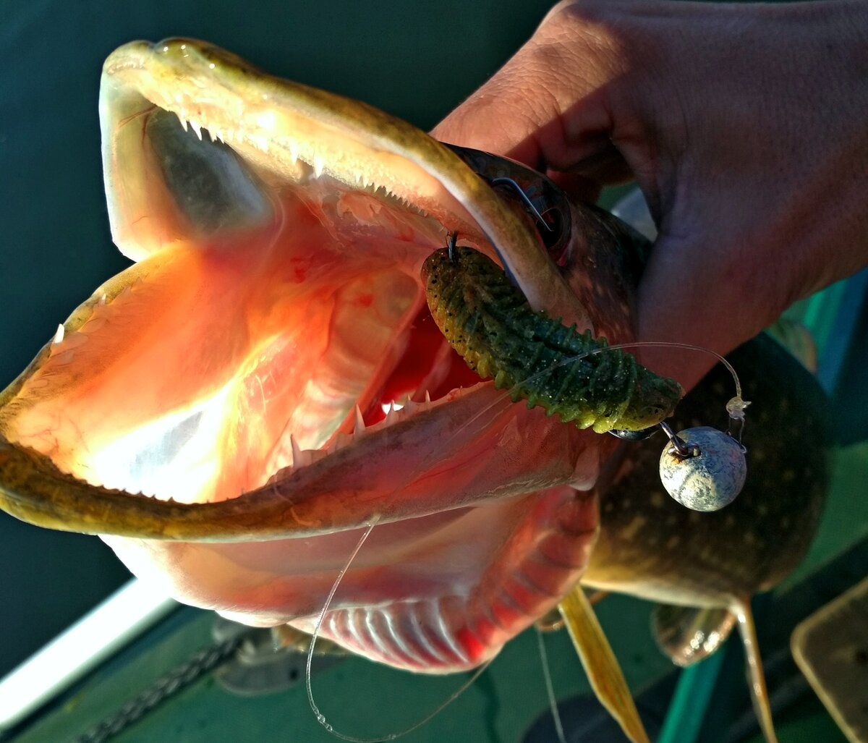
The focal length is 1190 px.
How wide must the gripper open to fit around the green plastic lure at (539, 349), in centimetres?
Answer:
1.9cm
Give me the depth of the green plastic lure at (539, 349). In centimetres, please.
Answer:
24.6cm
